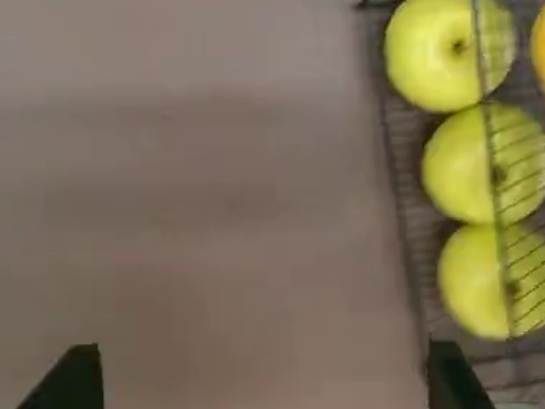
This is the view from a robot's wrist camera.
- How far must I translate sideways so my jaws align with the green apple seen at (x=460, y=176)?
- 0.147 m right
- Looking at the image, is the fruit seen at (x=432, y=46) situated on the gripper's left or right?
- right
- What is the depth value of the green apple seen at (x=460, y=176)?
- 0.488 m
